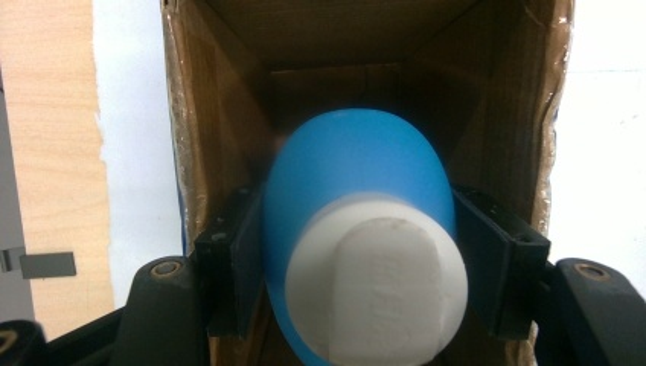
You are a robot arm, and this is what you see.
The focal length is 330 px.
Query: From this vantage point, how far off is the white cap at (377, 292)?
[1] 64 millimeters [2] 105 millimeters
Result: 1
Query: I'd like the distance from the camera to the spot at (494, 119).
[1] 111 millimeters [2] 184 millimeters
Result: 1
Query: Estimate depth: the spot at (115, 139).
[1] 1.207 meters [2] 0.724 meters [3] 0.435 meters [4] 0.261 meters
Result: 4
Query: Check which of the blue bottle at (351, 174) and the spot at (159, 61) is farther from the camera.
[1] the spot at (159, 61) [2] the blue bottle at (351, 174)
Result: 1
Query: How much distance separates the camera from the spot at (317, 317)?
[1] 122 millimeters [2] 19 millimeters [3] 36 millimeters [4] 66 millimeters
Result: 4
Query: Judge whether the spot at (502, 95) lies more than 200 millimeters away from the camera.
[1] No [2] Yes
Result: 1
